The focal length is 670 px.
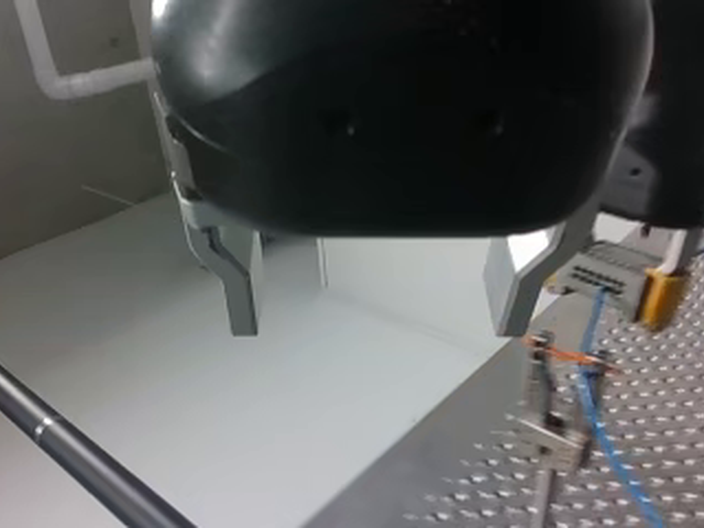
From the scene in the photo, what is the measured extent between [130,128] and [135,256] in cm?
70.4

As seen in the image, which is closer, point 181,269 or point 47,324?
point 47,324

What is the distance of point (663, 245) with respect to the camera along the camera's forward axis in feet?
2.388

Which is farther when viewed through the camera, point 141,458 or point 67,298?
point 67,298

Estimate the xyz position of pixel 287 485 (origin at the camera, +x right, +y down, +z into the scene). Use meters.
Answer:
(-0.134, 0.459, 1.370)

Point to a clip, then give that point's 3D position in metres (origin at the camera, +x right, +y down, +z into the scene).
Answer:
(553, 432), at (0.092, 0.077, 0.308)

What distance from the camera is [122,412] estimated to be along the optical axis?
157.7cm

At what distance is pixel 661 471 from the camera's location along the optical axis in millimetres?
446

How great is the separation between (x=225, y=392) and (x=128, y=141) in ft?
4.929

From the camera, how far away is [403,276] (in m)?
1.743

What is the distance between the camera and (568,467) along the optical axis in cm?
30.9

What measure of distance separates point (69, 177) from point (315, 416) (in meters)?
1.616

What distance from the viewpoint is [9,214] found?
8.039ft

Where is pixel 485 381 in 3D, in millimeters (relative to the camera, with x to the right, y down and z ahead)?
(106, 94, 537)

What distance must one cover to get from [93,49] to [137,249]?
2.443 feet

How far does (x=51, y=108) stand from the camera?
8.119 feet

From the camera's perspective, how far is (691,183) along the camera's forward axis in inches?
12.62

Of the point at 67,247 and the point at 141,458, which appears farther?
the point at 67,247
